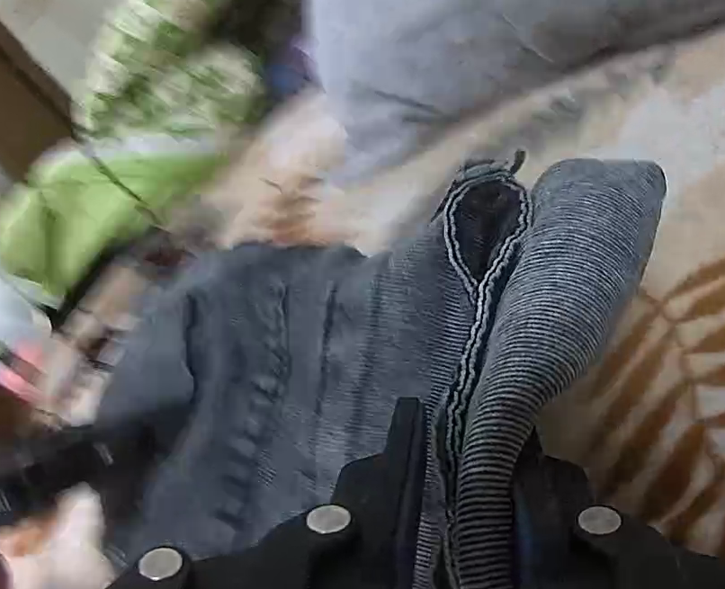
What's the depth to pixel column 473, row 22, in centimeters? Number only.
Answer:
31.6
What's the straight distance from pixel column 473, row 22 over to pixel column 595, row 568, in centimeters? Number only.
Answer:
32.8
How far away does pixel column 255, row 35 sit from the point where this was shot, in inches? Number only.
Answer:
25.3
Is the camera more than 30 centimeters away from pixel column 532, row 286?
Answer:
no
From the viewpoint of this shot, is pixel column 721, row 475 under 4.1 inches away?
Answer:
no
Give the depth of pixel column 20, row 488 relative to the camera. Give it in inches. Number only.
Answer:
5.5
